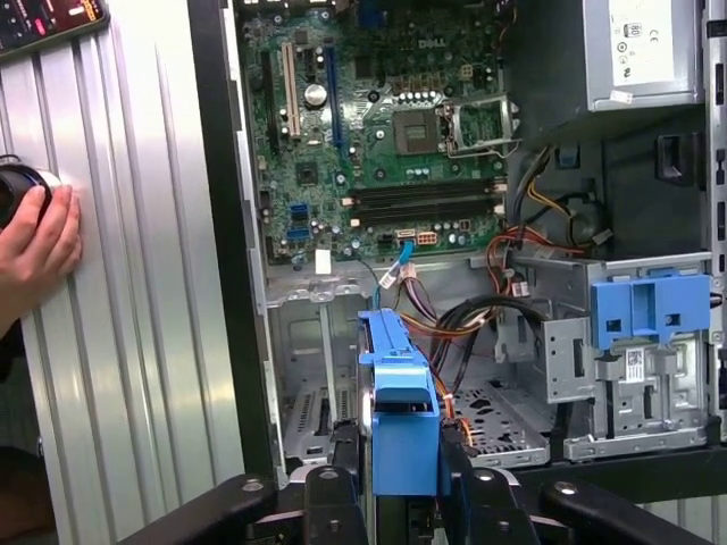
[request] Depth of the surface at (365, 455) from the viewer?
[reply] 5.6in
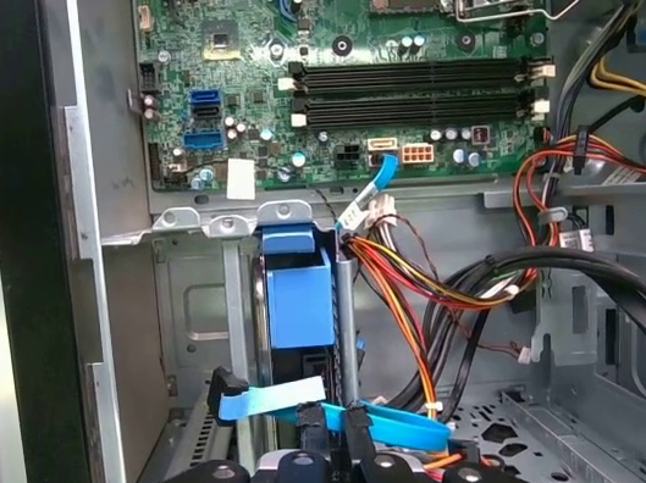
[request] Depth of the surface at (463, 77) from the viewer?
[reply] 11.8in
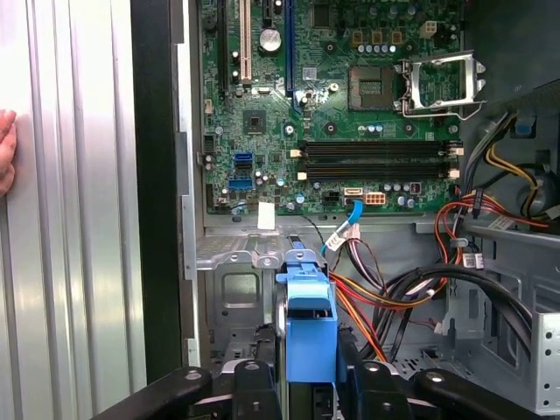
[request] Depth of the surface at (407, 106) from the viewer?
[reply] 13.0in
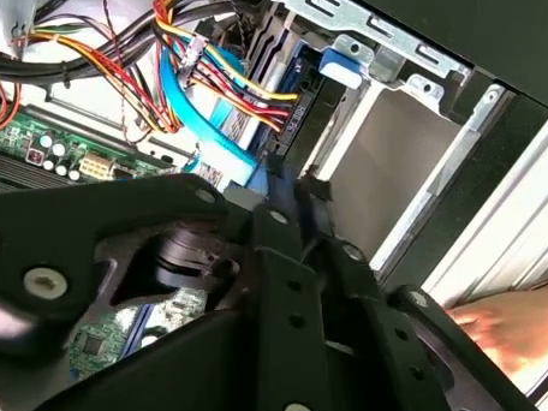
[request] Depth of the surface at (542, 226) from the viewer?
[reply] 17.9in
